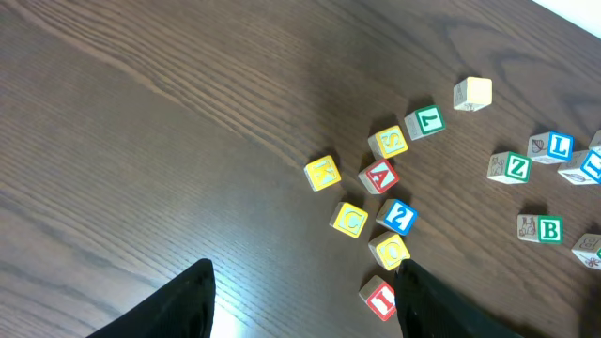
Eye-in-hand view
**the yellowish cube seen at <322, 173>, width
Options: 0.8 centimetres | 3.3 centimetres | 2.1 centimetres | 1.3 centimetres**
3.3 centimetres

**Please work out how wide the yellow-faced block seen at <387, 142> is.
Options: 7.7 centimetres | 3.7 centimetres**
3.7 centimetres

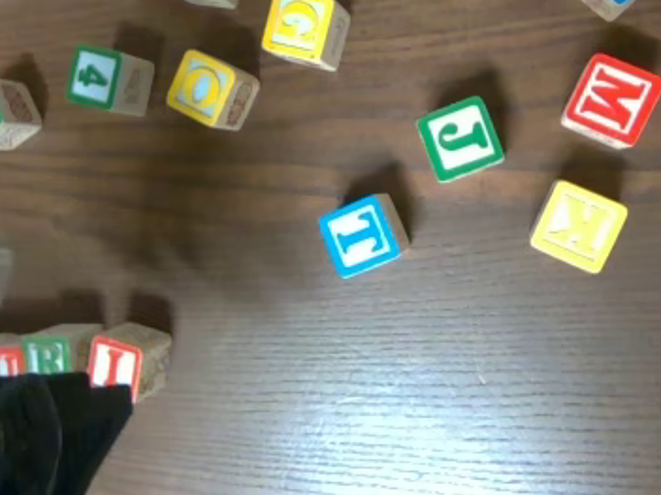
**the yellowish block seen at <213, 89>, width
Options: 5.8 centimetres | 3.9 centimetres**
3.9 centimetres

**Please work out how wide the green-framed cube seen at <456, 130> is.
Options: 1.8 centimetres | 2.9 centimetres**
2.9 centimetres

